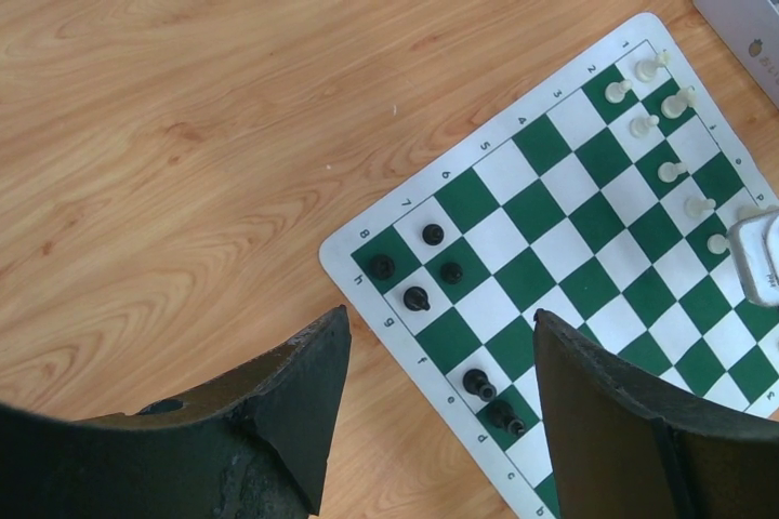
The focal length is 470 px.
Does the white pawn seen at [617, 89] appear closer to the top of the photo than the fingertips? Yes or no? yes
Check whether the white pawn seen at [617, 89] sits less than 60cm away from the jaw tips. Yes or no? yes
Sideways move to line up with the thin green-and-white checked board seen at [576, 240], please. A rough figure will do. right 10cm
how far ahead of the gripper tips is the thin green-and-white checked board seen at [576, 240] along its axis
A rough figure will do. 16cm
